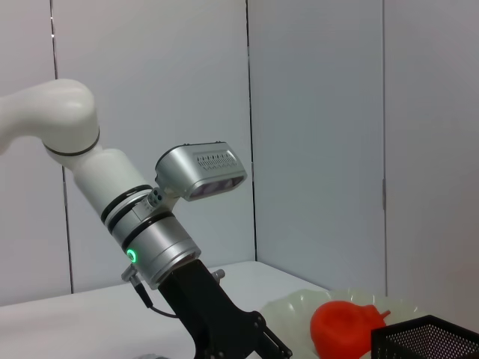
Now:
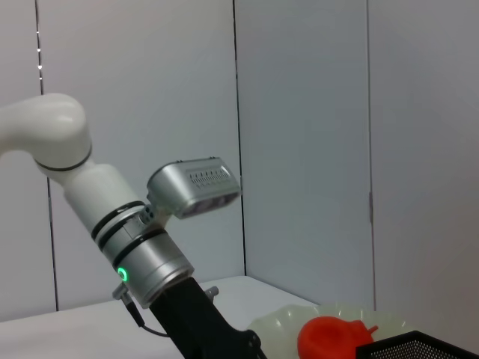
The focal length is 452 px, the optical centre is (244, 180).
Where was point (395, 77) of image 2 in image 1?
[411, 63]
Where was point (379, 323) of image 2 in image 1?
[391, 308]
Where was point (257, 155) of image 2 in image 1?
[268, 141]
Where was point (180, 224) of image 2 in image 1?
[189, 208]
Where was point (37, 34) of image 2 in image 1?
[51, 19]
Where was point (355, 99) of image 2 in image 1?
[370, 85]
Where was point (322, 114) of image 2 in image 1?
[336, 101]
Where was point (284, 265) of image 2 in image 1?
[295, 251]
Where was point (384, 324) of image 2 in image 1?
[396, 310]
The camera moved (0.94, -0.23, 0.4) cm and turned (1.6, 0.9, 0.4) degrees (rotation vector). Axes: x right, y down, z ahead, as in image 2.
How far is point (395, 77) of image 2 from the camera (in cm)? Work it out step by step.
Same point in image 1: (411, 63)
Lens distortion: small
Without the rotation = (411, 63) rotated by (-1.6, -0.9, -0.4) degrees = (401, 76)
Parallax in x = 401 - 395 = 6 px, too small to triangulate
Depth ≈ 63.1 cm
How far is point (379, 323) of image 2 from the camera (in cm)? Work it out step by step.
Same point in image 1: (391, 308)
Lens distortion: small
Without the rotation = (391, 308) rotated by (-1.6, -0.9, -0.4) degrees = (385, 320)
Parallax in x = 385 - 379 = 6 px, too small to triangulate
Depth ≈ 59.6 cm
